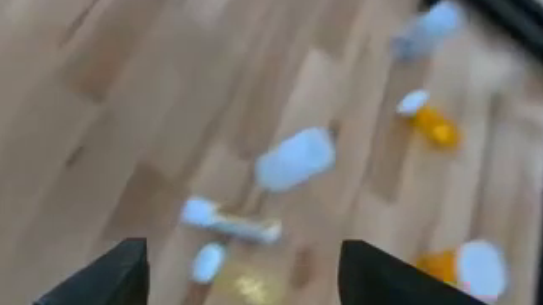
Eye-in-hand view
Measure the width of the white bottle @ 304,155 from the image. (in millimeters) Roughly is fine. Leave out the unit.

32

which of the white cap @ 479,258 and the small orange medicine bottle @ 434,125 does the camera see from farther away

small orange medicine bottle

How far apart are the white bottle @ 304,155 and the white cap @ 479,258 in real space, point to point in millimeters? Roughly is fine. Leave out the unit.

166

